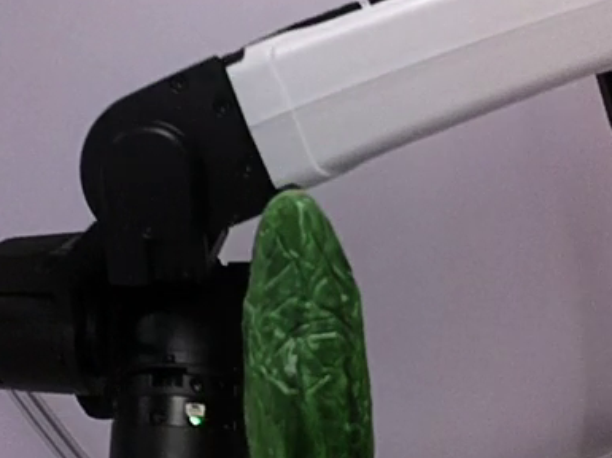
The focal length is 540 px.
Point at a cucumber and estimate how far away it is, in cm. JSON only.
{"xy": [307, 401], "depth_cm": 7.6}
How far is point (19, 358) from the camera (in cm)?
19.7
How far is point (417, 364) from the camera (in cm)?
54.1
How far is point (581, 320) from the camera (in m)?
0.483
